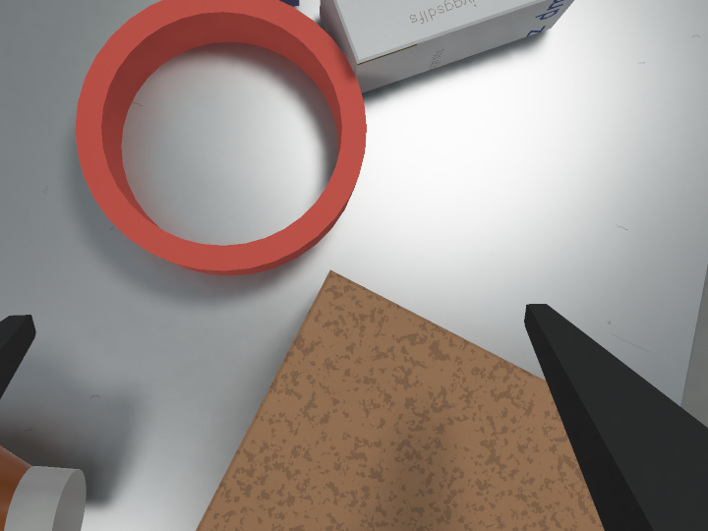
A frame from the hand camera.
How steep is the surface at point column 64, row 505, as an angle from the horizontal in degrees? 90
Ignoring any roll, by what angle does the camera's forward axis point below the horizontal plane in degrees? 84
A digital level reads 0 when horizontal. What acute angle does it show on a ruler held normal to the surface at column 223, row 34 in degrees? 0
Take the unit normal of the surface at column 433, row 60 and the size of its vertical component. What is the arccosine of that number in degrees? 90
